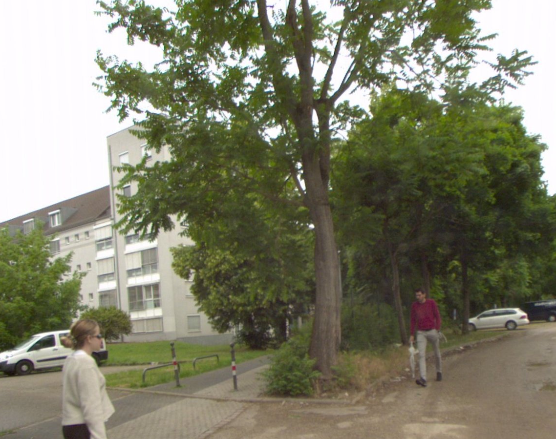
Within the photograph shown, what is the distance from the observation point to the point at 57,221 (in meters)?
51.7

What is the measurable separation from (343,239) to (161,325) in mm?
30913

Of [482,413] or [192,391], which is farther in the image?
[192,391]

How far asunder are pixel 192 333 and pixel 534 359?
104 feet

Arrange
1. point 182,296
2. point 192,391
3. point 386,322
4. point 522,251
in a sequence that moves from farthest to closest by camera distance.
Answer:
point 182,296 → point 522,251 → point 386,322 → point 192,391

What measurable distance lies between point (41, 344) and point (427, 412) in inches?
826

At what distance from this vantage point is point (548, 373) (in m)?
9.07

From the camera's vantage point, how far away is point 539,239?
65.5 feet

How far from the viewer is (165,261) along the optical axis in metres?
39.8

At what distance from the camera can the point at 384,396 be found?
7.86m

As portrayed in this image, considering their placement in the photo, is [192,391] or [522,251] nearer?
[192,391]

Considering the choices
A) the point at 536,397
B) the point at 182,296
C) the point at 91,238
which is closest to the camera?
the point at 536,397

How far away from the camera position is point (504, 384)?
8236 millimetres

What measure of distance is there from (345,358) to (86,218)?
4411 centimetres

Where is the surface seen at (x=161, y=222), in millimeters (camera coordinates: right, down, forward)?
(-2353, 140, 9630)

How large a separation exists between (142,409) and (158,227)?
3730 millimetres

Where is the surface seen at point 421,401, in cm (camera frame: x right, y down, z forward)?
(259, 321, 731)

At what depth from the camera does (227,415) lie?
750cm

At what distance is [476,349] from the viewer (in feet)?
50.2

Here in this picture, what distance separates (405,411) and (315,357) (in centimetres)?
202

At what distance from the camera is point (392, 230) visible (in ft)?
52.9

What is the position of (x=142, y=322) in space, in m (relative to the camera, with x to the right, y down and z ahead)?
(-12.12, 9.40, 40.41)
